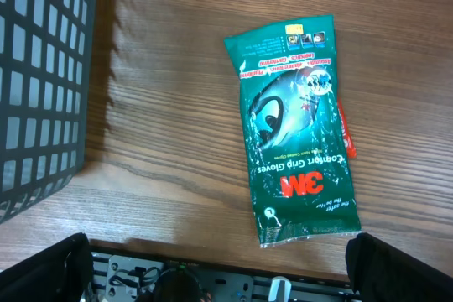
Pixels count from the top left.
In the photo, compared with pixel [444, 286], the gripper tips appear higher.
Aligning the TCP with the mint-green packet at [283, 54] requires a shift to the right.
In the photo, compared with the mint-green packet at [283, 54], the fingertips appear lower.
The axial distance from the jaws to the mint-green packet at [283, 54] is 288 mm.
